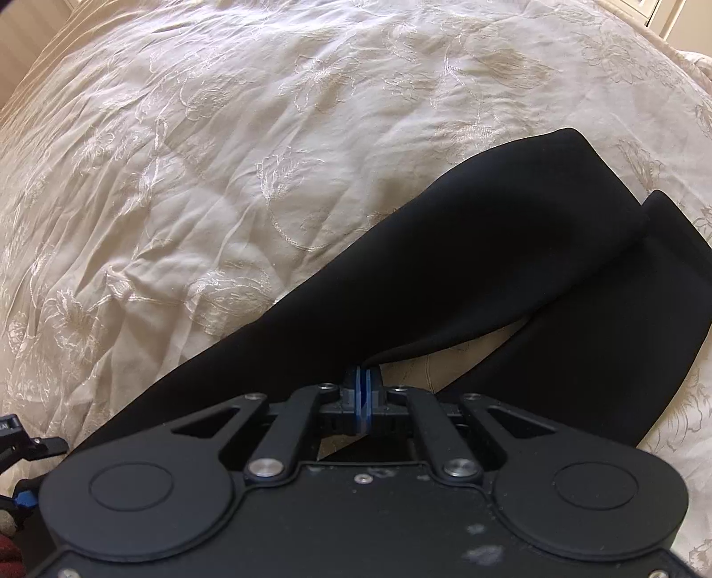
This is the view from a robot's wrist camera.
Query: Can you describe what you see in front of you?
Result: A black garment with two long leg-like parts is spread out on a cream bedspread with a stitched floral pattern. My gripper is at the bottom of the view with its tips close together at the garment, and part of another gripper shows at the lower left.
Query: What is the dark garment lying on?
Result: The dark garment is lying on a bedspread.
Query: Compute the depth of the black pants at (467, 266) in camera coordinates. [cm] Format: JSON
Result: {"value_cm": 14}
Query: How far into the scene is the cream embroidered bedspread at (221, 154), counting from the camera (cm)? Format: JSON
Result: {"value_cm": 20}
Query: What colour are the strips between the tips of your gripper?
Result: Blue
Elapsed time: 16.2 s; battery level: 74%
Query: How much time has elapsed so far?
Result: The elapsed time is 16.2 s.
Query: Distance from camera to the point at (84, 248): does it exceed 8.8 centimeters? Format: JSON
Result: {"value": true}
